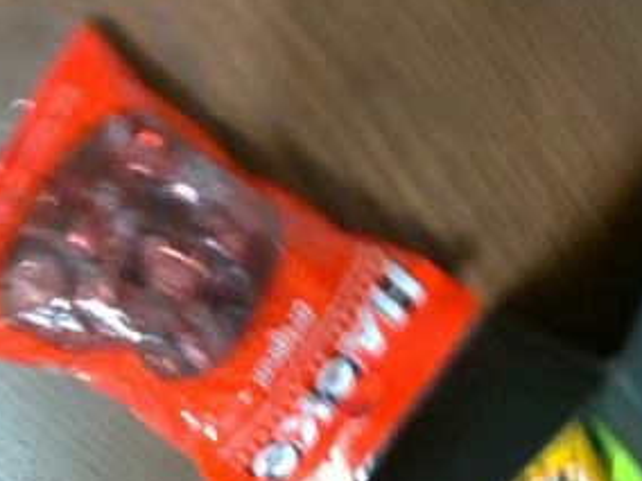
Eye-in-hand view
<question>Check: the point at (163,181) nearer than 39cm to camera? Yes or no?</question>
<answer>yes</answer>
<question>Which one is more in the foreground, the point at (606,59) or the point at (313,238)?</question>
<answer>the point at (313,238)</answer>
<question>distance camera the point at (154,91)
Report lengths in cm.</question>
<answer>25.1cm</answer>
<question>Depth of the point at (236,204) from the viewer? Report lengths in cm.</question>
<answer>23.4cm</answer>
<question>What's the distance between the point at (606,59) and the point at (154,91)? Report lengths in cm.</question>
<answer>17.6cm</answer>
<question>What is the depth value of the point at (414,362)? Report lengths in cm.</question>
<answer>25.7cm</answer>
